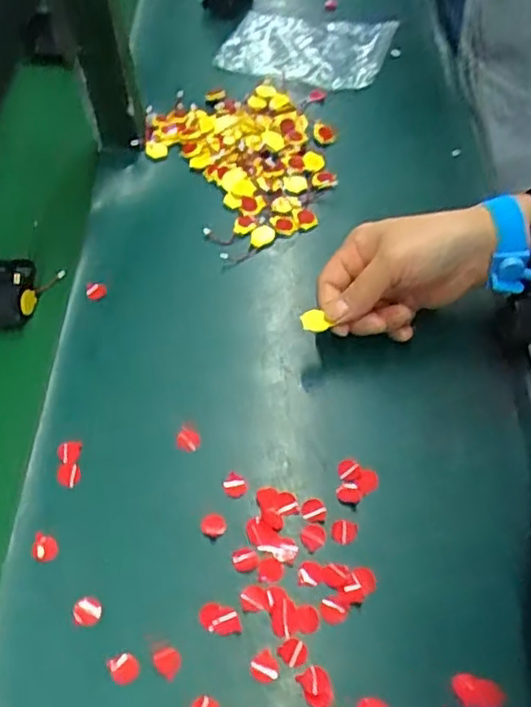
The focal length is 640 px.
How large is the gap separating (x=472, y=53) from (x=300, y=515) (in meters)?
0.63

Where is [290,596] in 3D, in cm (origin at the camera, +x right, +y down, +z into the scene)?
(1.5, 14.8, 38.2)

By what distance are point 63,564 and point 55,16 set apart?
2.152ft

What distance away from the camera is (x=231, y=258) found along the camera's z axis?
1.832 ft

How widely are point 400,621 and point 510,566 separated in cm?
7.4

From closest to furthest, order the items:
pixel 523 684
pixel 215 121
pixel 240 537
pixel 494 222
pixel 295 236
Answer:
1. pixel 523 684
2. pixel 240 537
3. pixel 494 222
4. pixel 295 236
5. pixel 215 121

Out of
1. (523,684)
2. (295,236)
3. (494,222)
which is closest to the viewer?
(523,684)

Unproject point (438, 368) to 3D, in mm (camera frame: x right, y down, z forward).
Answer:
(124, 12, 478)

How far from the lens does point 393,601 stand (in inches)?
14.97

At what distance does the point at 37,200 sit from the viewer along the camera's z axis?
68.0cm

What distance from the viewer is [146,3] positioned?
2.930ft

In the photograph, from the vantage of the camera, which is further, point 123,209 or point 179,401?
point 123,209

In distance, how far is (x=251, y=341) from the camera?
0.51 metres

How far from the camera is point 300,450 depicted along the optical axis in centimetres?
44.6

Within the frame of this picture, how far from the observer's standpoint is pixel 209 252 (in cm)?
56.2

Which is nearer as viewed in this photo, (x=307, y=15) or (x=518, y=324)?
(x=518, y=324)

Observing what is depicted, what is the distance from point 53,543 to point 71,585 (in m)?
0.03

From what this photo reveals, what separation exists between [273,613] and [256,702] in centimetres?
5.1

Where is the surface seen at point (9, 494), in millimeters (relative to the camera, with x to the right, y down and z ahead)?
(-202, 111, 486)

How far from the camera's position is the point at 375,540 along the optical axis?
406 millimetres

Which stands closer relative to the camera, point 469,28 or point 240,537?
point 240,537

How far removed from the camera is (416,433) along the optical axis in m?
0.45

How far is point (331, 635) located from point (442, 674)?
0.209ft
